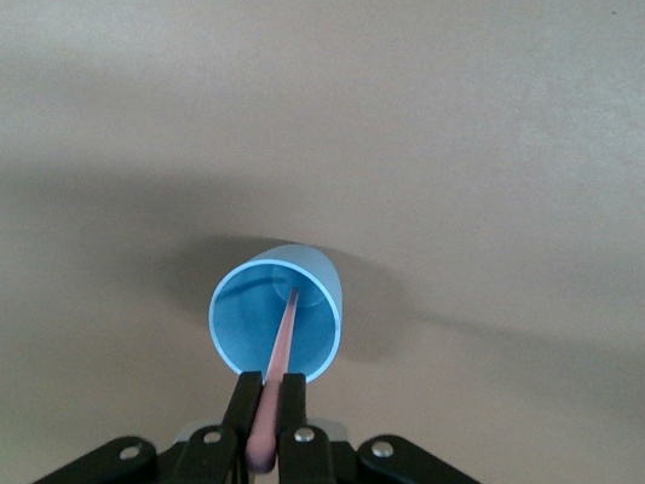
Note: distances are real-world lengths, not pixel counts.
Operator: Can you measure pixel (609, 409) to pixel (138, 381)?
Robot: 38.4 centimeters
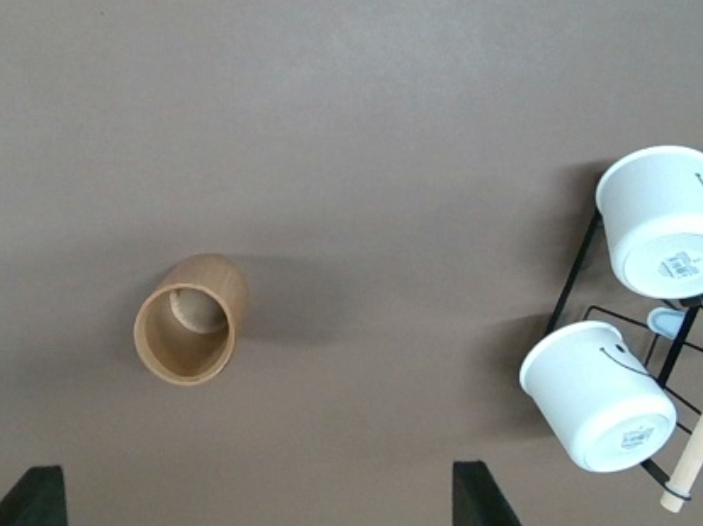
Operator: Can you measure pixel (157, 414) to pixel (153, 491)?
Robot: 8.4 centimeters
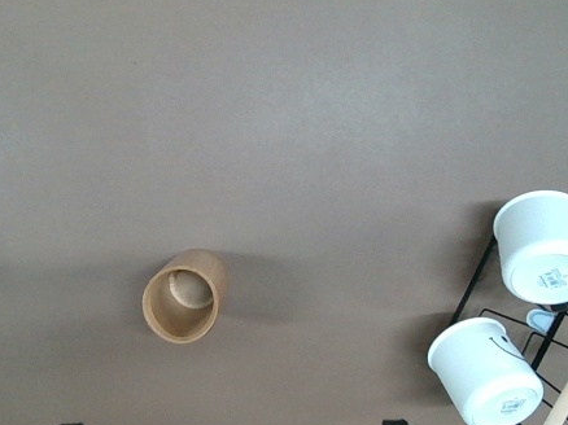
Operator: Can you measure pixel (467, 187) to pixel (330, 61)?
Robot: 23.0 centimeters
